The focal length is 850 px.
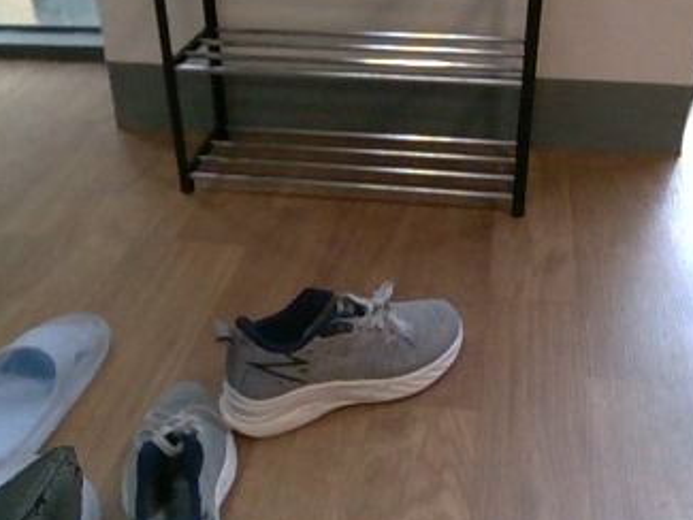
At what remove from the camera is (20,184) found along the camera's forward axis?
4.229 ft

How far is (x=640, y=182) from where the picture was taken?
4.196ft

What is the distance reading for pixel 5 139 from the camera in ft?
4.753

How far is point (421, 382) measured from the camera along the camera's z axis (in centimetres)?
84.0

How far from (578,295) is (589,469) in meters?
0.290

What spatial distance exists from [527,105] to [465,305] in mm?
383

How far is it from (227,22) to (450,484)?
0.855 metres

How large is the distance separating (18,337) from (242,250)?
296mm

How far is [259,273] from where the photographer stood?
1.059 metres

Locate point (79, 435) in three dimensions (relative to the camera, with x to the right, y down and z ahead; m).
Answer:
(-0.256, 0.170, 0.817)

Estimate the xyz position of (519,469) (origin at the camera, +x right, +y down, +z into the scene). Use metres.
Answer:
(0.158, 0.193, 0.769)

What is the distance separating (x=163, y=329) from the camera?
0.960 meters

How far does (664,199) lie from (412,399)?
1.947 feet

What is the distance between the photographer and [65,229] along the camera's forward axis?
1.166 m

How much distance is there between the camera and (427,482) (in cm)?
75.7

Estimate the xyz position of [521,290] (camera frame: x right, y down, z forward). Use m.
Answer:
(0.211, 0.038, 1.020)

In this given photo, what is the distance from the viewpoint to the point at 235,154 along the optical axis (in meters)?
1.347

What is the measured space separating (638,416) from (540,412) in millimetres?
96
